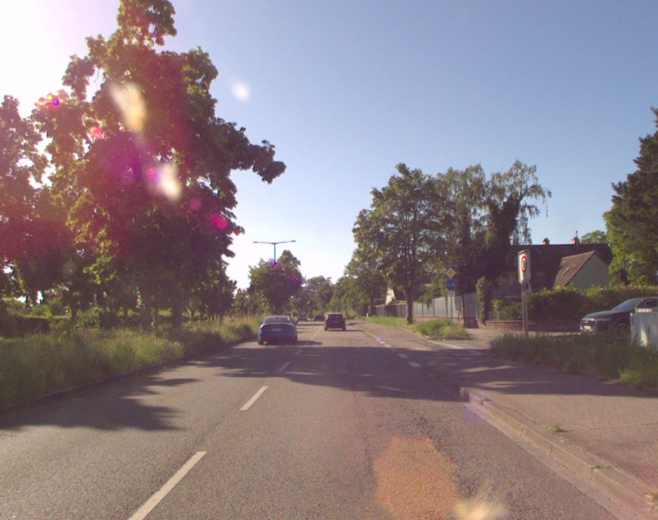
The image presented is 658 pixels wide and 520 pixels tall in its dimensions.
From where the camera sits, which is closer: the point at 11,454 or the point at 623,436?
the point at 623,436

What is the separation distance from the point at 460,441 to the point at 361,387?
519cm

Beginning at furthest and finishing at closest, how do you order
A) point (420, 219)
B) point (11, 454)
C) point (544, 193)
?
point (544, 193) → point (420, 219) → point (11, 454)

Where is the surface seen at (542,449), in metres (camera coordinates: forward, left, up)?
(6.37, -2.34, -2.06)

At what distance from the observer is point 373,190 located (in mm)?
43872

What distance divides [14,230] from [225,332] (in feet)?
54.1

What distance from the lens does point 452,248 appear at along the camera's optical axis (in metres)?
43.4

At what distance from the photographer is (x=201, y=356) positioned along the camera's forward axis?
22.5 metres

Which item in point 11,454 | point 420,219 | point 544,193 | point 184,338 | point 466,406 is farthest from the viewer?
point 544,193

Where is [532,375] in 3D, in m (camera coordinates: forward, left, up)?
(11.56, -4.01, -2.28)

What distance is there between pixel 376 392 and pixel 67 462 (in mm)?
6196

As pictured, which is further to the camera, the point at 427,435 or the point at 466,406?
the point at 466,406

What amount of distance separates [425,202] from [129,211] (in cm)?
2919

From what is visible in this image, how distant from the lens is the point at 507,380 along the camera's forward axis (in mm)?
11211

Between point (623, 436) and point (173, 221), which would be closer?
point (623, 436)

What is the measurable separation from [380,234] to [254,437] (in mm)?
35209

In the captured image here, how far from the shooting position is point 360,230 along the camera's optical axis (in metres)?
43.0

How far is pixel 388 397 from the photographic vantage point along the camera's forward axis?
10.6m

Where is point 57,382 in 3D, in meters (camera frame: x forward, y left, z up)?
(11.80, 5.47, -2.44)

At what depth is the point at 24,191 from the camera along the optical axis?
3800 cm

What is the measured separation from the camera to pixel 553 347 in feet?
45.5

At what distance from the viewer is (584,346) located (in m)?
13.3

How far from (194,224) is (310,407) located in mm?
14388
